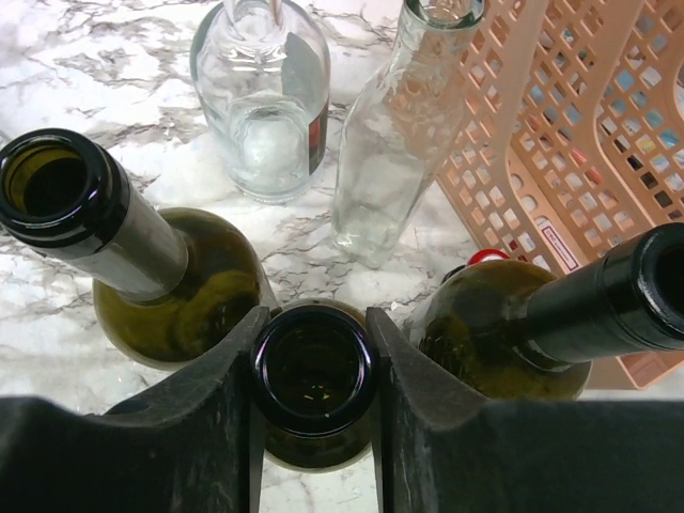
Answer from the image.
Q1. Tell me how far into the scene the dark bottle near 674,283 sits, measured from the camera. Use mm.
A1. roughly 111 mm

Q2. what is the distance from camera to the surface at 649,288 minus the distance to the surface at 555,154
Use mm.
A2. roughly -289 mm

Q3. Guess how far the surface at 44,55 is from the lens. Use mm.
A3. roughly 444 mm

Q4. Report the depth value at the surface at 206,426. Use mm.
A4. roughly 74 mm

